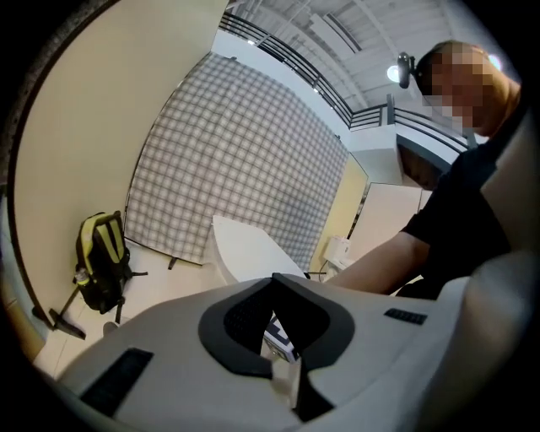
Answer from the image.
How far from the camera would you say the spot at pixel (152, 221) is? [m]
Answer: 0.754 meters
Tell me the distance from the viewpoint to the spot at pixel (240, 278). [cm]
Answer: 33.3 centimeters
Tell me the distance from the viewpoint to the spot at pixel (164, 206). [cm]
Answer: 77.1 centimeters
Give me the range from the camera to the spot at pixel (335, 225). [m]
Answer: 1.674 meters
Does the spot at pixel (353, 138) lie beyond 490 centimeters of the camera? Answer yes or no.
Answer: no
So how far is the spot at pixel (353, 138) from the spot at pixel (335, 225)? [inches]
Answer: 91.7 inches
